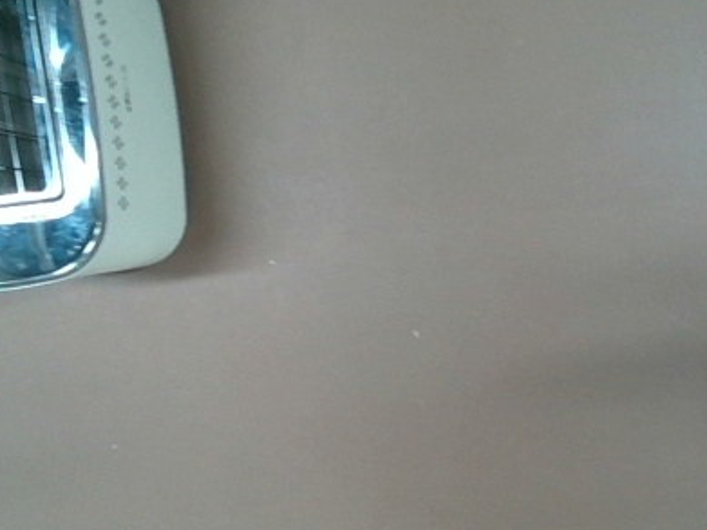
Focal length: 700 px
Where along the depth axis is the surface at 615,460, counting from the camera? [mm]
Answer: 595 millimetres from the camera.
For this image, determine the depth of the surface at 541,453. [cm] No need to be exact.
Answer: About 60 centimetres.
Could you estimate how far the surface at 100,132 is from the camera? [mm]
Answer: The camera is 455 millimetres from the surface at 100,132.
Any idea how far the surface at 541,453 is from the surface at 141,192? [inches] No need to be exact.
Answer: Close to 16 inches.
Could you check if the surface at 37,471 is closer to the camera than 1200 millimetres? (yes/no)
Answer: Yes
